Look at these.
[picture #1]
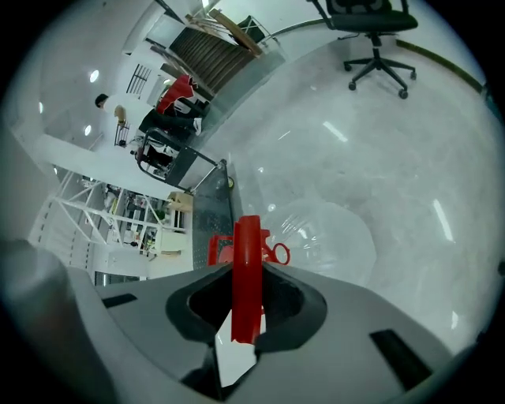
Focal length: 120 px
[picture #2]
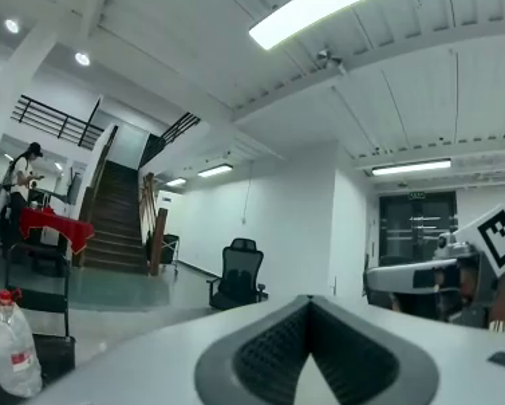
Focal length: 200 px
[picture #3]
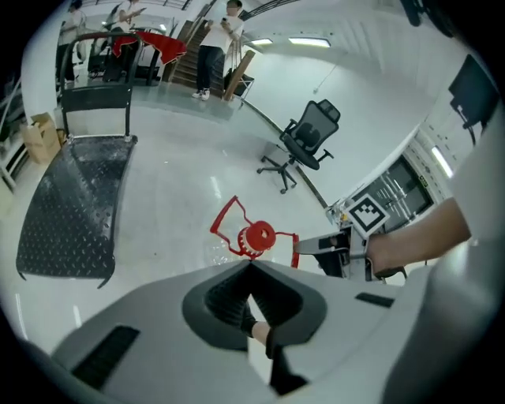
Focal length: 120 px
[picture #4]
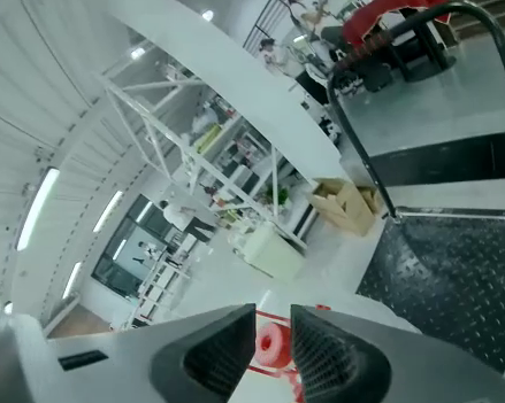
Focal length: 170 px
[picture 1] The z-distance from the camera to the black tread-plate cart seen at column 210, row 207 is 1009 millimeters.
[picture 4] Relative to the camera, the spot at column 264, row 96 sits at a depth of 1044 millimeters.
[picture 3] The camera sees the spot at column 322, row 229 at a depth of 1526 millimeters.
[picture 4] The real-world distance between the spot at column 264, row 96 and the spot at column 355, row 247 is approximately 1119 millimeters.
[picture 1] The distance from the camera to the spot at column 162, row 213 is 1761 millimeters.
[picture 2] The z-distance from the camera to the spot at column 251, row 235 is 3868 millimeters.
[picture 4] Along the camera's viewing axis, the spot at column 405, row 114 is 917 millimeters out.
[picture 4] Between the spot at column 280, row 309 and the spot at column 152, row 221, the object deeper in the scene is the spot at column 152, row 221.
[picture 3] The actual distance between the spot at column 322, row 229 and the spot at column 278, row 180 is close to 942 millimeters.
